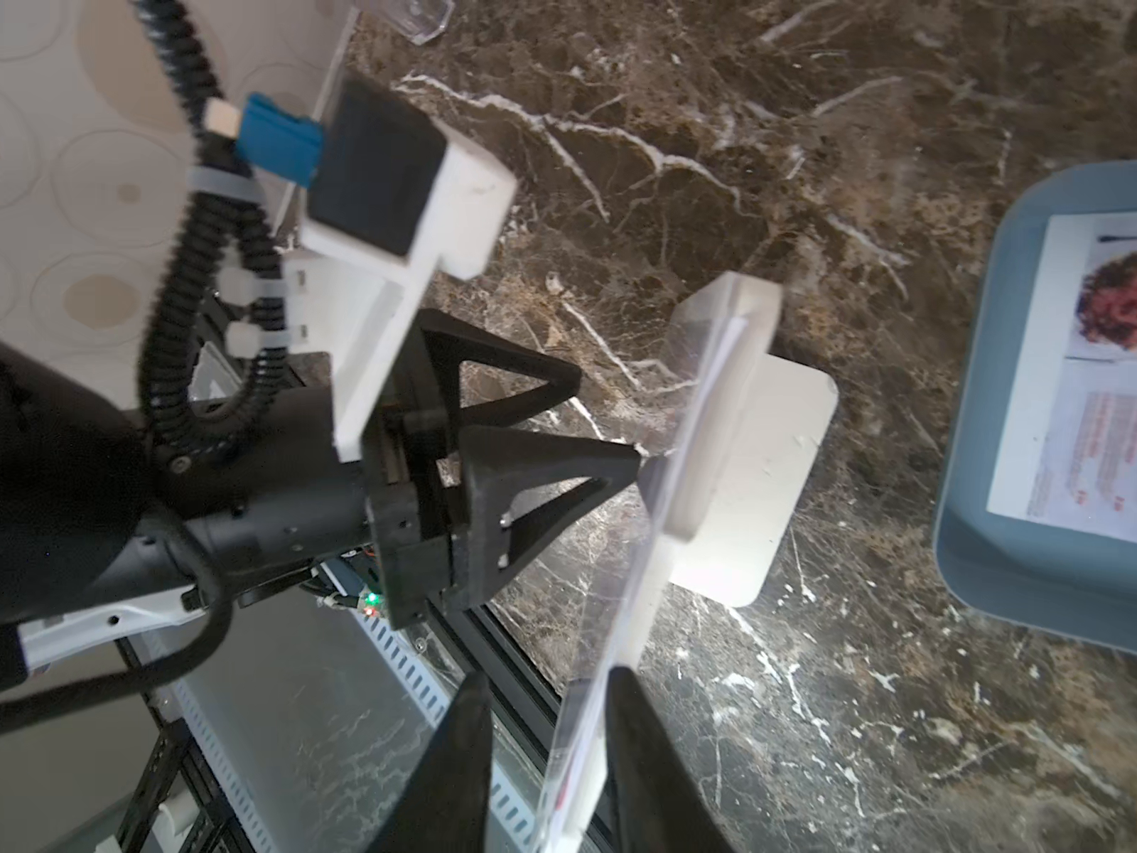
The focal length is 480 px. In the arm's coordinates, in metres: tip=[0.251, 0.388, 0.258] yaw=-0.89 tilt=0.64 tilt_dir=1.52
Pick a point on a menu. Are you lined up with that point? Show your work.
Menu: pixel (1092, 428)
Spot straight below the gripper: (729, 493)
Gap right in the picture ≈ 0.162 m
Gap up in the picture ≈ 0.043 m
Picture right, in the arm's axes = (cos(yaw), sin(yaw)) = (cos(-0.89), sin(-0.89)) = (0.629, -0.777)
Picture up, in the arm's axes = (-sin(yaw), cos(yaw)) = (0.777, 0.629)
Move = gap right × picture right + gap up × picture up = 0.162 × (0.629, -0.777) + 0.043 × (0.777, 0.629) = (0.135, -0.099) m
Target = tip + move = (0.251, 0.388) + (0.135, -0.099) = (0.386, 0.289) m
Length of the move = √(0.135² + (-0.099)²) = 0.167 m
Lined up (within 0.02 m)? 0.167 ≥ 0.02, so no
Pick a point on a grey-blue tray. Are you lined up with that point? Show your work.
Grey-blue tray: pixel (1087, 581)
Spot straight below the gripper: (729, 493)
Gap right in the picture ≈ 0.165 m
Gap up in the picture ≈ -0.028 m
Picture right, in the arm's axes = (cos(yaw), sin(yaw)) = (cos(-0.89), sin(-0.89)) = (0.629, -0.777)
Picture up, in the arm's axes = (-sin(yaw), cos(yaw)) = (0.777, 0.629)
Move = gap right × picture right + gap up × picture up = 0.165 × (0.629, -0.777) + (-0.028) × (0.777, 0.629) = (0.082, -0.146) m
Target = tip + move = (0.251, 0.388) + (0.082, -0.146) = (0.333, 0.242) m
Length of the move = √(0.082² + (-0.146)²) = 0.167 m
Lined up (within 0.02 m)? 0.167 ≥ 0.02, so no
